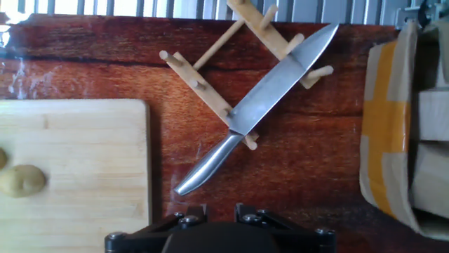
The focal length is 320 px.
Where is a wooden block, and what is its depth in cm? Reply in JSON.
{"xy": [200, 86], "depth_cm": 41.1}
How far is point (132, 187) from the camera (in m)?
0.423
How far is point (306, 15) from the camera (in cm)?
42.8
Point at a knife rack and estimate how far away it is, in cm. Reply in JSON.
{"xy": [257, 21], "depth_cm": 41.3}
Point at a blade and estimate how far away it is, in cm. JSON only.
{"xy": [287, 72], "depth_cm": 40.2}
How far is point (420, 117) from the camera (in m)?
0.324
